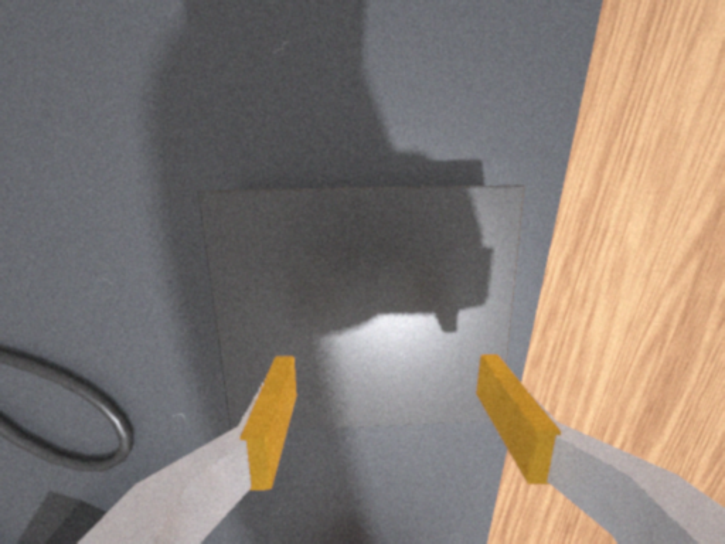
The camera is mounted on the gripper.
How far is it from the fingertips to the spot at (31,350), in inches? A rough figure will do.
7 in
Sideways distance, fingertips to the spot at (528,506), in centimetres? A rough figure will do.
Right 10 cm
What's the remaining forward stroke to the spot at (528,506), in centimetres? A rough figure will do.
6 cm
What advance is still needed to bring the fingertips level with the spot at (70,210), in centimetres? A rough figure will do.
6 cm
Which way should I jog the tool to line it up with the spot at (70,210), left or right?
Left
